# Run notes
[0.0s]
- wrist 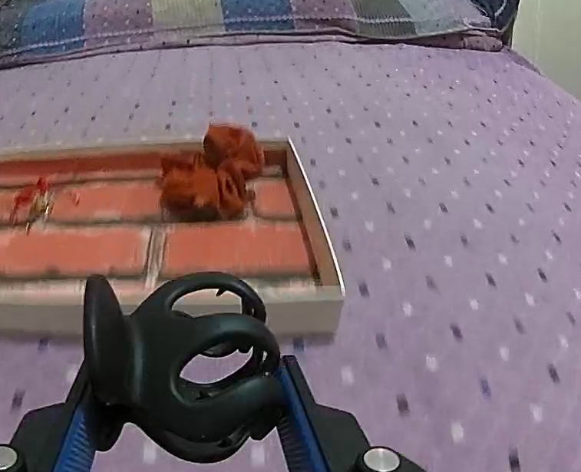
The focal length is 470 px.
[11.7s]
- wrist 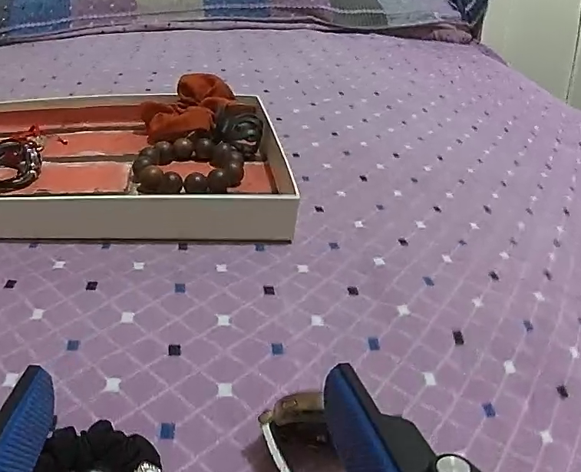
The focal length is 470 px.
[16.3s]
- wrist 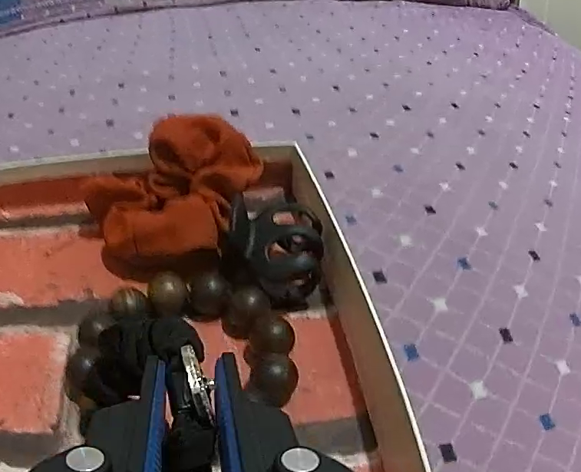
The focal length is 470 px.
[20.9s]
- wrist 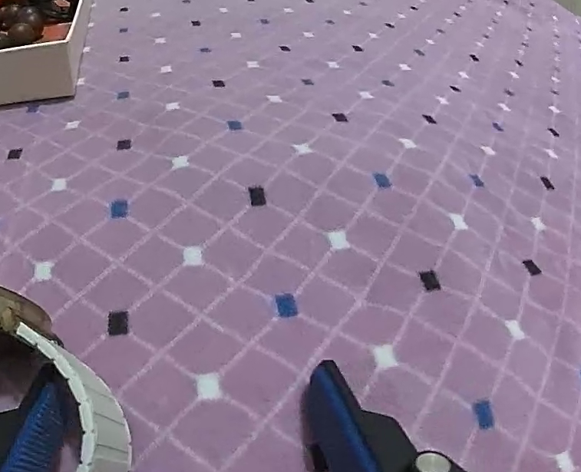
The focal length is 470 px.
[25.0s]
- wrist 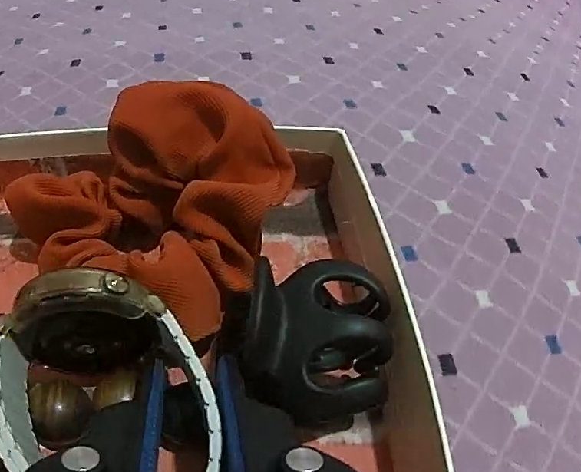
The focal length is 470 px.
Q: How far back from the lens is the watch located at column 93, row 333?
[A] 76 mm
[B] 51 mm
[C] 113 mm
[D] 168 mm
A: C
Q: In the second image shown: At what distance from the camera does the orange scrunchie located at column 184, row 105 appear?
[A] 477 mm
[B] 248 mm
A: A
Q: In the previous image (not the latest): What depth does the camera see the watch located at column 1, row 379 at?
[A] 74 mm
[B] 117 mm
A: B
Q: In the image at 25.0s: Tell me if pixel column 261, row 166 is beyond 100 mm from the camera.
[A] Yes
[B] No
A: A
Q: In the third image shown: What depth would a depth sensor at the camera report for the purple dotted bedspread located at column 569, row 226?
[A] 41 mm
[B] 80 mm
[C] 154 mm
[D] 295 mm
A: D
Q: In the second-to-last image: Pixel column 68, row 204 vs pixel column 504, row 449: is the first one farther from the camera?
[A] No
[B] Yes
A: B
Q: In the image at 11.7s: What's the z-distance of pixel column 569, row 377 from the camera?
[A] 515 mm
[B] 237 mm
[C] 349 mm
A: B
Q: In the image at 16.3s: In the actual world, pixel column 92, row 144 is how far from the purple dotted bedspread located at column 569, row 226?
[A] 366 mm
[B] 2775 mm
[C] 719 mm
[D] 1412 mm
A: A
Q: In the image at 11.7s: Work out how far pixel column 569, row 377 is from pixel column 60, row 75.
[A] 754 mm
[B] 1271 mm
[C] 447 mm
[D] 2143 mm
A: A
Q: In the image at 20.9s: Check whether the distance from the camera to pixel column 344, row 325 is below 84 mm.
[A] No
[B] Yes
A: A
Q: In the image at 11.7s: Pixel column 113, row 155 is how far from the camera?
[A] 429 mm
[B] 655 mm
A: A
